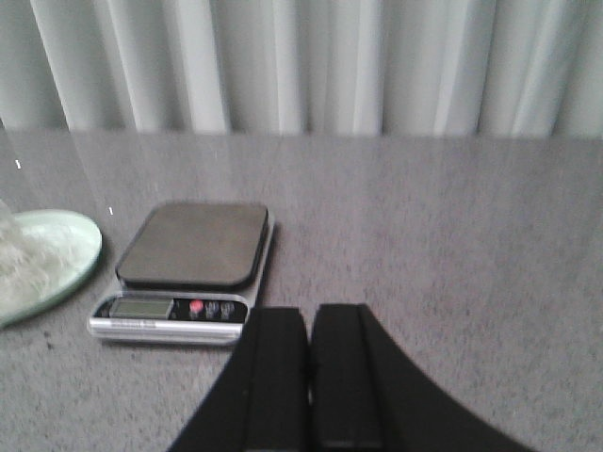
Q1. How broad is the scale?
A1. 14.3 cm.

